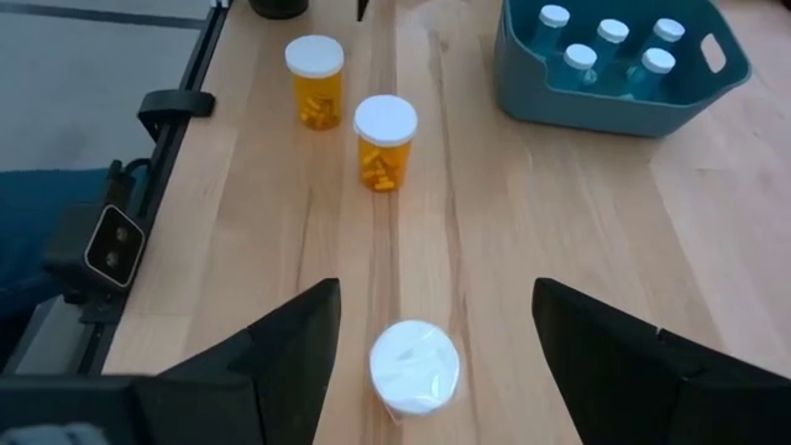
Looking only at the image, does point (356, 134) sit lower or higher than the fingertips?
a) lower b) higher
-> b)
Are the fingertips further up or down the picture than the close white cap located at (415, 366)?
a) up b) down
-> a)
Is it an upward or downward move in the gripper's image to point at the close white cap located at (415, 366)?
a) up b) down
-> b)
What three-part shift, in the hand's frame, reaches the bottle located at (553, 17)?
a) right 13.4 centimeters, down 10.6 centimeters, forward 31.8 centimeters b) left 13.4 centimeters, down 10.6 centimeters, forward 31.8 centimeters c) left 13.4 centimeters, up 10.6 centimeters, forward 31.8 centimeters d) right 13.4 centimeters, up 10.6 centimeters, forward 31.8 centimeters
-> d)
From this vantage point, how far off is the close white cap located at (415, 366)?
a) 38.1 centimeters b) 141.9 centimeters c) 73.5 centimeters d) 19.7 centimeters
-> d)
